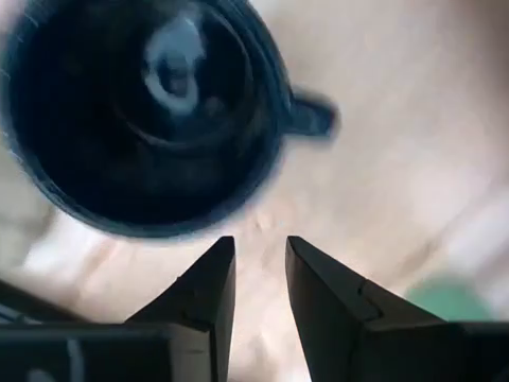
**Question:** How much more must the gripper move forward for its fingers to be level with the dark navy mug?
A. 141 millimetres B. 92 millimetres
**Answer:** B.

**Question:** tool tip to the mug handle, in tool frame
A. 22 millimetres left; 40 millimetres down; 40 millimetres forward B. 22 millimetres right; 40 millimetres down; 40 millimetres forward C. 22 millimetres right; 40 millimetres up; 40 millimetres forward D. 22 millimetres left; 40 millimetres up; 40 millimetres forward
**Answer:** C.

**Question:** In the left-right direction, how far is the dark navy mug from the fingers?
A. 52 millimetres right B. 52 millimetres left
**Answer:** B.

